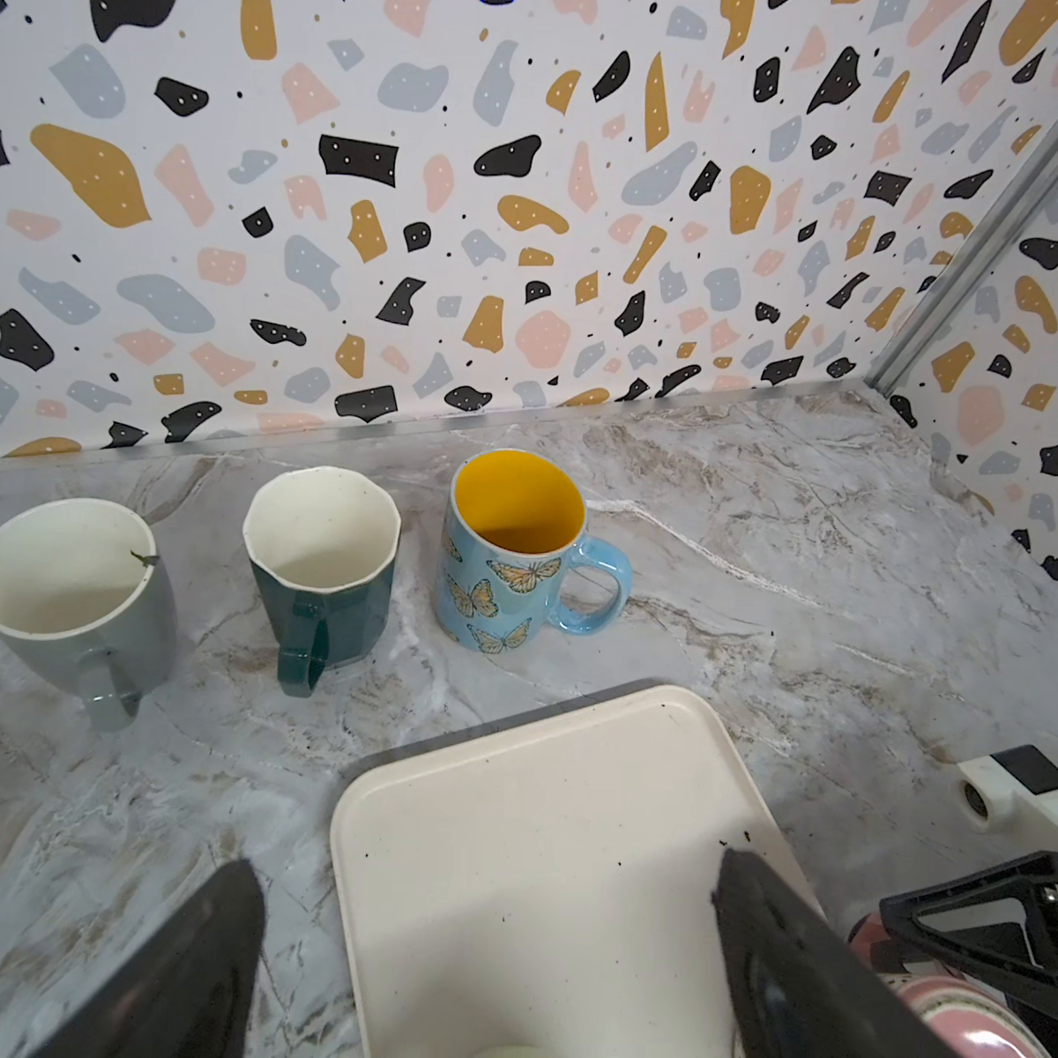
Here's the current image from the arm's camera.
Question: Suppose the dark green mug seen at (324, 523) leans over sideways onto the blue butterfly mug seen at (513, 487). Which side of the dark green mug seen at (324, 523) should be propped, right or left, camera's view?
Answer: Right

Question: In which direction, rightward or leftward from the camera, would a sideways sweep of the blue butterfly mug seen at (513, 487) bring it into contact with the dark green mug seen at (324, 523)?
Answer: Leftward

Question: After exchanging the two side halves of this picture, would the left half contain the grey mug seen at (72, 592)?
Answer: No

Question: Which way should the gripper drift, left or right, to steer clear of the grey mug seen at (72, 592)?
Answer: Right

